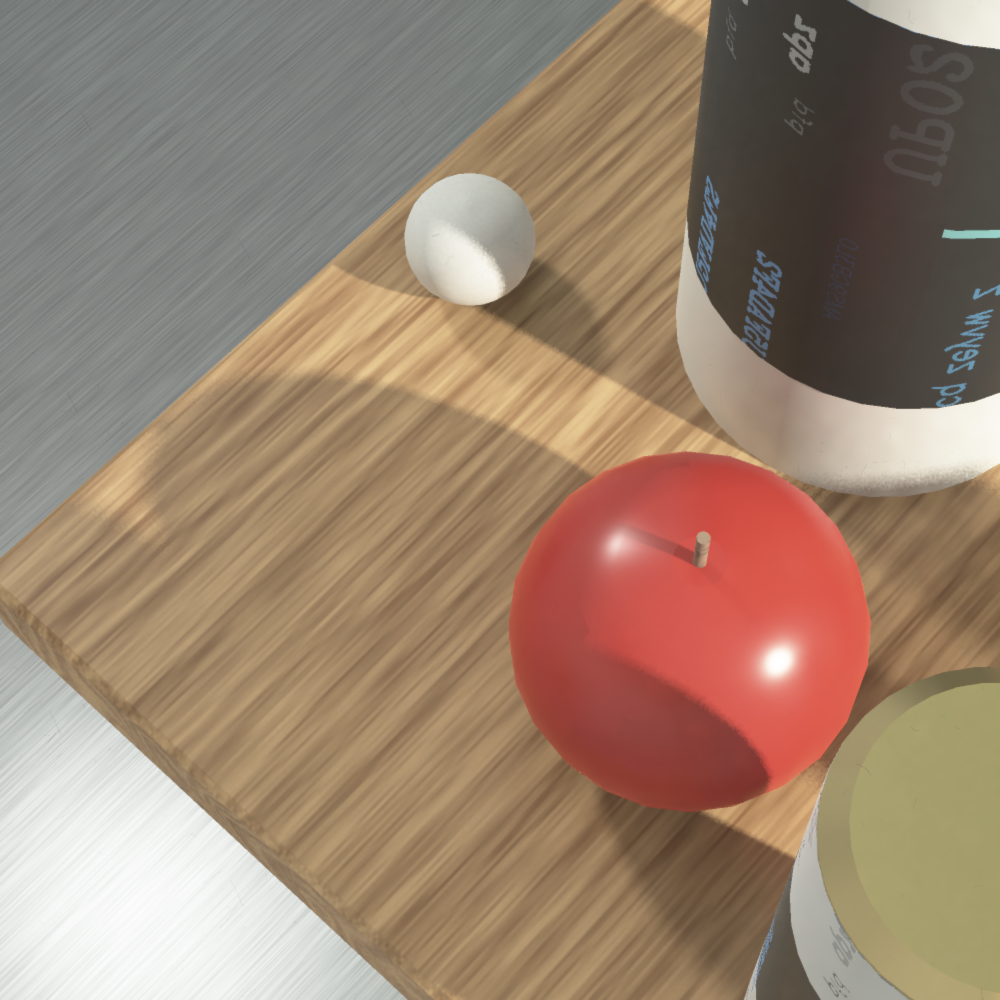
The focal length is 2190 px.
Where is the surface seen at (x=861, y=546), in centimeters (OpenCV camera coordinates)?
(7.8, 1.0, 47.0)

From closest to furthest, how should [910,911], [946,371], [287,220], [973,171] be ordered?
1. [910,911]
2. [973,171]
3. [946,371]
4. [287,220]

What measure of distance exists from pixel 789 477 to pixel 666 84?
0.11 metres

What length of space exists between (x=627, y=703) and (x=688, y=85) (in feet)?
0.61

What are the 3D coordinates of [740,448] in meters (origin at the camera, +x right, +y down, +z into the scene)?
(0.053, -0.011, 0.481)

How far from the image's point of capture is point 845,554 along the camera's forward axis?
41.5cm

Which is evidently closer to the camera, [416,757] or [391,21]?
[416,757]

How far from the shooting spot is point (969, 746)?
12.16 inches

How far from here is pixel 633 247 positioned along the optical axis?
50.4 cm

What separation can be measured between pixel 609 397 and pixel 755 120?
4.38 inches

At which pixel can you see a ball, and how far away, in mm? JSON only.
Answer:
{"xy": [470, 239], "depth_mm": 474}

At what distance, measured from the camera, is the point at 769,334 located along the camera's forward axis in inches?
17.14

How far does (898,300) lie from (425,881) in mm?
148

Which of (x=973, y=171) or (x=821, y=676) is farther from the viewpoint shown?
(x=821, y=676)

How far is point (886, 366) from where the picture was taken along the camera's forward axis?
42.5cm

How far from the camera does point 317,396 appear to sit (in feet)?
1.60

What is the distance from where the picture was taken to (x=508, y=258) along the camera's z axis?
478 millimetres

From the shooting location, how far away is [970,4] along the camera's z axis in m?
0.33
